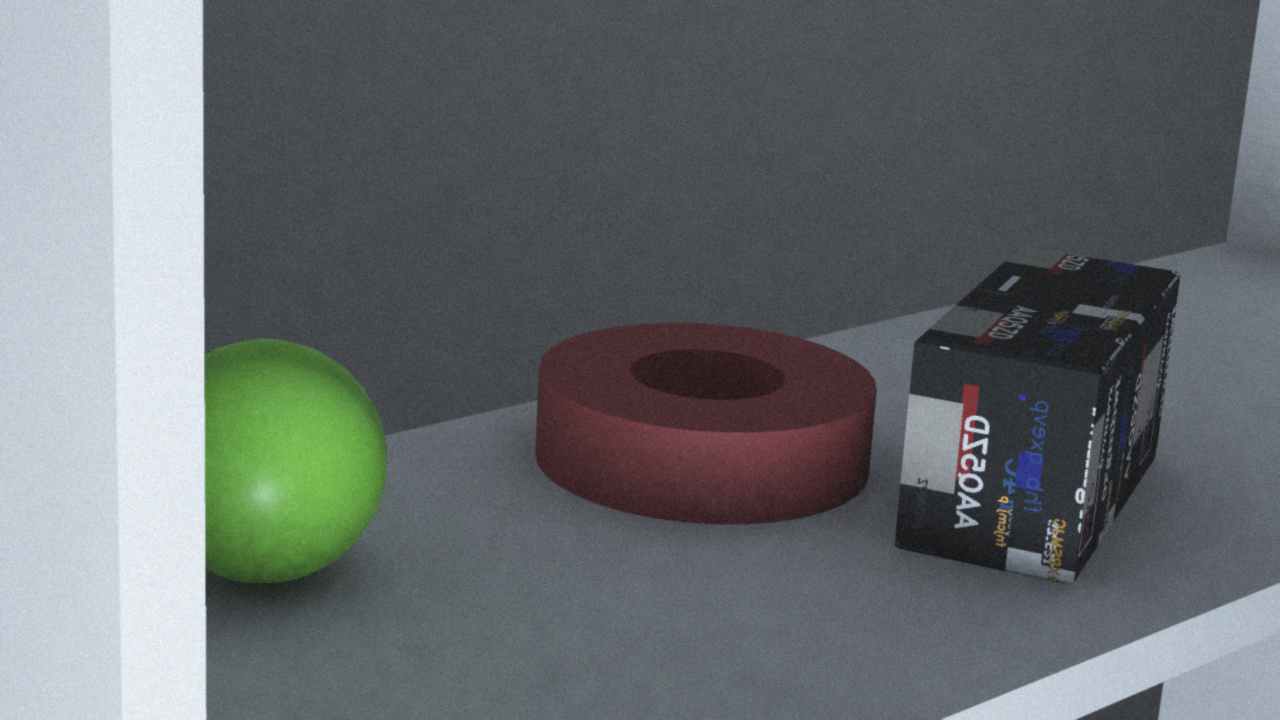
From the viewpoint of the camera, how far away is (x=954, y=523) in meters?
0.426

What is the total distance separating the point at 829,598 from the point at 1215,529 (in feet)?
0.299

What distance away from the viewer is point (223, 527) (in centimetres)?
38.1

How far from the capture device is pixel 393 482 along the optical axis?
1.480ft

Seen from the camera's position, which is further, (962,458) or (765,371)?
(765,371)

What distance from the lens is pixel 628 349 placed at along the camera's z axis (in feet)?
1.571

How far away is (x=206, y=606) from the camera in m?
0.392

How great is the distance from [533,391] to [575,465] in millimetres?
2929

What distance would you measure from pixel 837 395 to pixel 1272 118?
0.823 ft

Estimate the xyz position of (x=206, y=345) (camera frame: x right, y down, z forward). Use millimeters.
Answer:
(-699, -23, 3662)

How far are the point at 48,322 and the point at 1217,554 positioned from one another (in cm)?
26.0

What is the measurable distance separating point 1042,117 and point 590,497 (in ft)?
8.250

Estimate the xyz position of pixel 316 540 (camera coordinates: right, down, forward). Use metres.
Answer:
(-0.055, 0.031, 0.386)

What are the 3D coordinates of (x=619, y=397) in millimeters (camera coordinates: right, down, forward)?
(-4, 7, 449)

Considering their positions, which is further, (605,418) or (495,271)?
(495,271)

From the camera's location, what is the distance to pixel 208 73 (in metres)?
3.520

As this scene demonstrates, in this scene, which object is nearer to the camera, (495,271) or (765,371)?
(765,371)

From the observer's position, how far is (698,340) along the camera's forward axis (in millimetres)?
487

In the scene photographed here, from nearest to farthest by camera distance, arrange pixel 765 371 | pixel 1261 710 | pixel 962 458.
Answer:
pixel 962 458
pixel 765 371
pixel 1261 710

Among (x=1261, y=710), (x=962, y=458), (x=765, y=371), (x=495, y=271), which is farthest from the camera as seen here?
(x=495, y=271)

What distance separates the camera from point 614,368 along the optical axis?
1.530 feet

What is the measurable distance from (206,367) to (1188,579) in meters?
0.186

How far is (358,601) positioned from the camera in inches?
15.63
